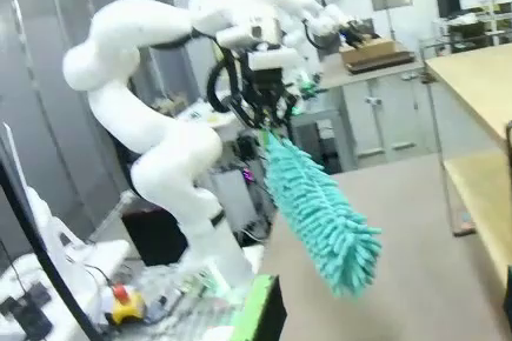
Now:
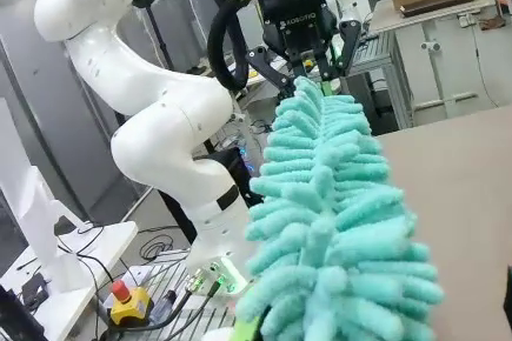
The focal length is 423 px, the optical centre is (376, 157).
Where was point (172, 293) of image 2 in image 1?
[162, 297]
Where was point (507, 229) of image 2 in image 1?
[423, 238]
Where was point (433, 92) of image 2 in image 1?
[375, 141]
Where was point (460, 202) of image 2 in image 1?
[392, 222]
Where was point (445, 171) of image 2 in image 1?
[381, 201]
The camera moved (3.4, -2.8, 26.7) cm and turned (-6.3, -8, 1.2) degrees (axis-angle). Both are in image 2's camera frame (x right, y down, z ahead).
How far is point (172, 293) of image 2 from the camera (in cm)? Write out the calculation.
Match in image 1: (162, 297)
Lens distortion: too large to triangulate
Depth by eye ≈ 82.0 cm
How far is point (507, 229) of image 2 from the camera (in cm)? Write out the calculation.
Match in image 1: (423, 238)
Lens distortion: too large to triangulate
Depth by eye ≈ 53.5 cm
